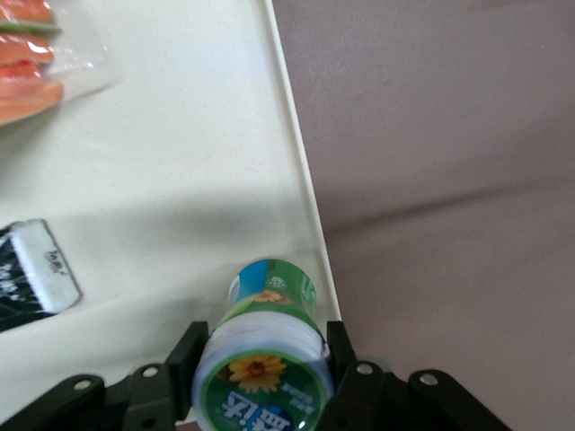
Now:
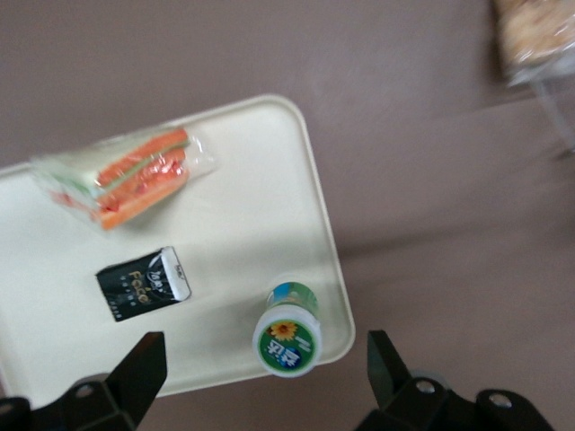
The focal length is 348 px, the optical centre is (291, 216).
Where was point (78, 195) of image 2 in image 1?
out of view
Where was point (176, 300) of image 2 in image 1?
[47, 312]
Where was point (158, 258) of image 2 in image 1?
[5, 241]
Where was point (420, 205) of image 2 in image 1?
[451, 152]
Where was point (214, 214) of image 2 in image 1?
[114, 163]
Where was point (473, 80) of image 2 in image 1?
out of view
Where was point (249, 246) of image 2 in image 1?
[177, 218]
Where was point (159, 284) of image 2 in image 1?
[10, 286]
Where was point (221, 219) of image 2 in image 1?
[127, 172]
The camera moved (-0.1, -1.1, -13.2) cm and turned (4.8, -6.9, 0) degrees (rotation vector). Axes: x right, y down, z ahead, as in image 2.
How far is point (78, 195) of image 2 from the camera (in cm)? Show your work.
Match in image 1: out of view, so can't triangulate
Depth by eye ≈ 25.5 cm
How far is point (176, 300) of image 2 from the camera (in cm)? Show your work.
Match in image 1: (47, 312)
Lens distortion: small
Without the rotation = (47, 312) rotated by (-4.8, 6.9, 0) degrees = (100, 336)
Shift in x = 100 − 176 = -76 px
Pixels from centre = 100 − 291 = -191 px
Depth = (focal length × move right − pixels from centre × move ahead) ÷ shift = (348 × (-0.1) − (-191) × (-13.2)) ÷ (-76) = (-34.8 − 2521.2) ÷ (-76) = -2556 ÷ (-76) = 33.6 cm
